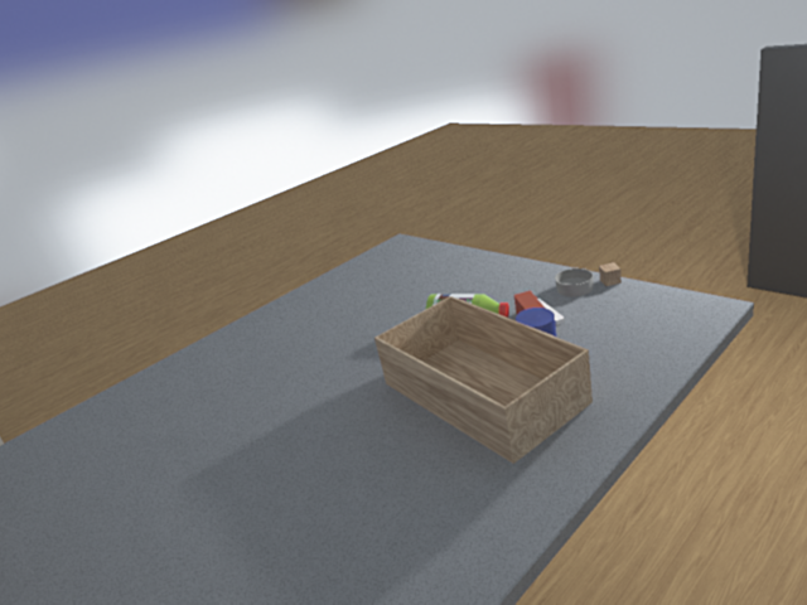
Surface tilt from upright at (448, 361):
90 deg
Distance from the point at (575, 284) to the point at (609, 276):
2.7 inches
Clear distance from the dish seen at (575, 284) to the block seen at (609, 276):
0.7 inches
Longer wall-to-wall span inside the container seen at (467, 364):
11.9 inches
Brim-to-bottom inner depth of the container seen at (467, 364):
3.6 inches
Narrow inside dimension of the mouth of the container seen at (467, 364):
6.4 inches
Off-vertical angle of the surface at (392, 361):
0 deg
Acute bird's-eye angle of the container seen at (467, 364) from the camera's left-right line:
53 deg
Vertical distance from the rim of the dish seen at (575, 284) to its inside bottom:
0.8 inches
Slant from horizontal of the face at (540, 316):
0 deg
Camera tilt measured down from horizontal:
26 deg
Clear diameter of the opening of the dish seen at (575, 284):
2.9 inches
